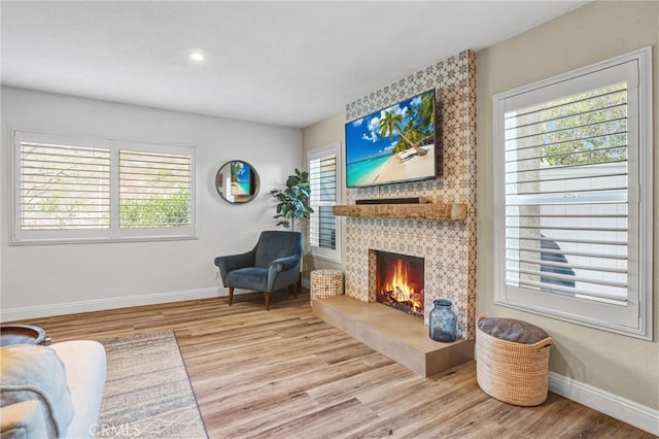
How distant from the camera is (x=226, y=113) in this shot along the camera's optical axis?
463cm

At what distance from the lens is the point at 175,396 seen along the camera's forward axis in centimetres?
224

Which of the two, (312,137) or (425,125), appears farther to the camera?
(312,137)

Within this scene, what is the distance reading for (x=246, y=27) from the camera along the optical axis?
95.3 inches

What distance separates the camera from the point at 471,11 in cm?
222

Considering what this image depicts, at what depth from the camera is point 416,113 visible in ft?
9.94

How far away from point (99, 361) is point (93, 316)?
3.00 m

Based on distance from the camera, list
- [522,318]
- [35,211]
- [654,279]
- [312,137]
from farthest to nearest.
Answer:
[312,137]
[35,211]
[522,318]
[654,279]

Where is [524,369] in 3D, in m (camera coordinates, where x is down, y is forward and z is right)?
(0.92, 2.12, 1.20)

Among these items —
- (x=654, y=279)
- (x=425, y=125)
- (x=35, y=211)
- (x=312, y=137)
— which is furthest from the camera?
(x=312, y=137)

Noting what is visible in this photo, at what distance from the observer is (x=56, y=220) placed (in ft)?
12.8

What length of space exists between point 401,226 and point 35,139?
404 cm

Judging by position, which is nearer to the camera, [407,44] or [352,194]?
[407,44]

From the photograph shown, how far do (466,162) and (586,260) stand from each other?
41.2 inches

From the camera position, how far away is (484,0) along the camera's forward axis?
82.8 inches

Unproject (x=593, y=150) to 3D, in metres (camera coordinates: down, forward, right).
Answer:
(-0.42, 2.10, 1.60)

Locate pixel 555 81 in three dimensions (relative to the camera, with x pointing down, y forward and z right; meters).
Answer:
(-0.90, 2.27, 1.48)

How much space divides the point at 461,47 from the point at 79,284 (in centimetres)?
465

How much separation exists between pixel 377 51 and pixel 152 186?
10.6ft

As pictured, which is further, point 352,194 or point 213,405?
point 352,194

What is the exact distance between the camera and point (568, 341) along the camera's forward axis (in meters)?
2.23

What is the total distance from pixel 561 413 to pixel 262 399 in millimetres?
1832

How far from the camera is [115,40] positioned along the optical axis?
2.61m
